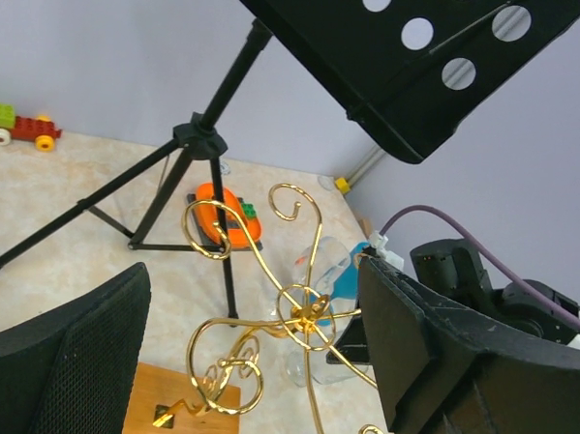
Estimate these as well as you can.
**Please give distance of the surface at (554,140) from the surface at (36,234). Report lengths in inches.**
I get 35.6 in.

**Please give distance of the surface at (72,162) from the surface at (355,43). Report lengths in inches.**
I get 21.8 in.

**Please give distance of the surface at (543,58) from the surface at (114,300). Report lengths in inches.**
I get 38.7 in.

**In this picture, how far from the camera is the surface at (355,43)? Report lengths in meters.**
Maybe 0.327 m.

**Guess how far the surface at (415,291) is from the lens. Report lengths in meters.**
It's roughly 0.113 m from the lens.

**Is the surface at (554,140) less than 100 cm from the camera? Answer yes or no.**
yes

